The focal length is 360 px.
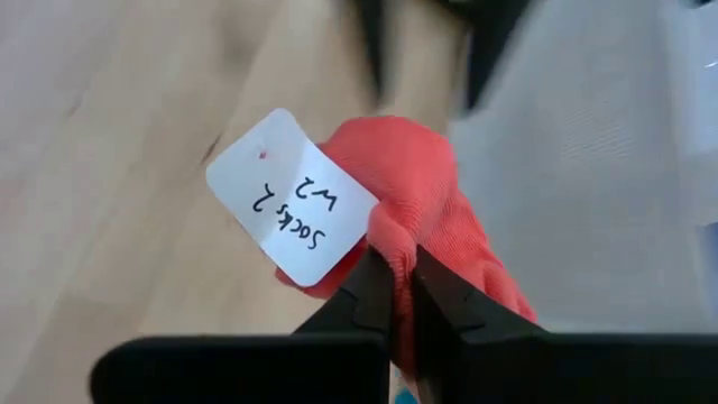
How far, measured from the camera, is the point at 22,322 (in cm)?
21.0

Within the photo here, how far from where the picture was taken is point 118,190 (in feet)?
0.80

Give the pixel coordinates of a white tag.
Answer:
(294, 211)

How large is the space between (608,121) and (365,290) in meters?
0.22

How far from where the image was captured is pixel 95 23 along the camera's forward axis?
0.829ft

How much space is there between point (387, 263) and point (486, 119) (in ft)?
0.96

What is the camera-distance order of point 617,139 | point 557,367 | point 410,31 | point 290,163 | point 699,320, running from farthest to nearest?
point 410,31 → point 617,139 → point 699,320 → point 290,163 → point 557,367

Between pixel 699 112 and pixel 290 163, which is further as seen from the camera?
pixel 699 112

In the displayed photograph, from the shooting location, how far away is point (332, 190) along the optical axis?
0.366 ft

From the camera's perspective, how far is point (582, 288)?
7.82 inches

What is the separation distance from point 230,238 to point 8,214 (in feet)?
0.42

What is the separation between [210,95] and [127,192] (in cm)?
9.5

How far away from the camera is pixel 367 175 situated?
0.369 feet

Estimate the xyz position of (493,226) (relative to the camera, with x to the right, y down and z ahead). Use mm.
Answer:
(105, 19, 283)

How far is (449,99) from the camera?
0.41 meters

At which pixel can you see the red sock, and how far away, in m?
(395, 249), 0.090 m

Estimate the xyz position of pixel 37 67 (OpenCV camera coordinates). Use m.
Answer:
(-0.206, -0.086, 0.231)

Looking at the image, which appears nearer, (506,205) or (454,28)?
(506,205)

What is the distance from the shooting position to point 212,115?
0.28 m
